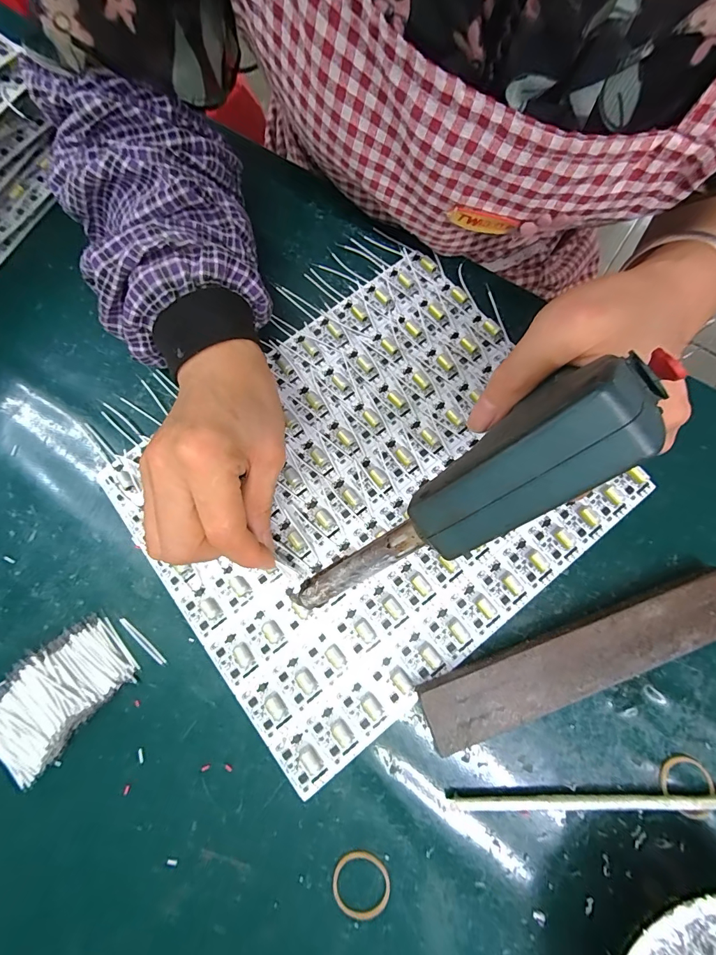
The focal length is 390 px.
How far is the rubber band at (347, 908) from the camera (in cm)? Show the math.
Opposite edges: (360, 849), (360, 922)
Actual span ≈ 3.9 cm
Apparent span = 922 − 849 = 73 px
Depth = focal length × actual span ÷ apparent span = 390 × 3.9 ÷ 73 = 20.8 cm
